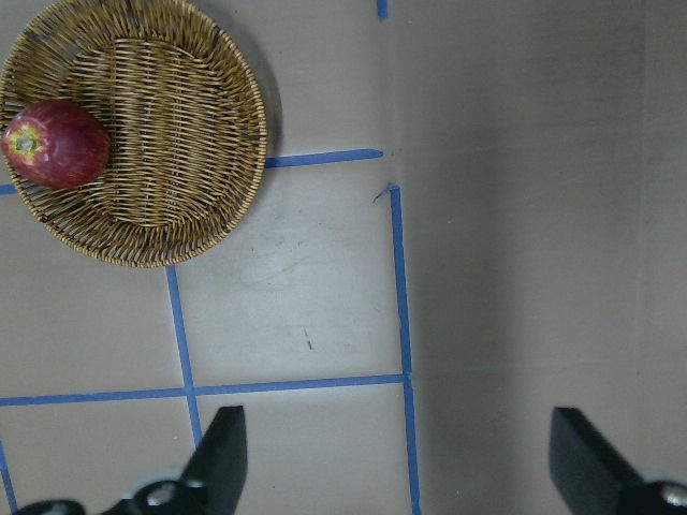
sensor-to-spot at pixel x=426, y=124 distance (m) ... 0.469
range the spot at pixel x=653, y=155 to the spot at pixel x=426, y=124 (m) ... 0.213
the spot at pixel x=536, y=164 range from camera (m) ... 0.472
camera depth of the spot at pixel x=229, y=102 (m) ... 0.462
the spot at pixel x=200, y=91 z-depth (m) ... 0.463
the spot at pixel x=653, y=155 camera distance (m) ... 0.466
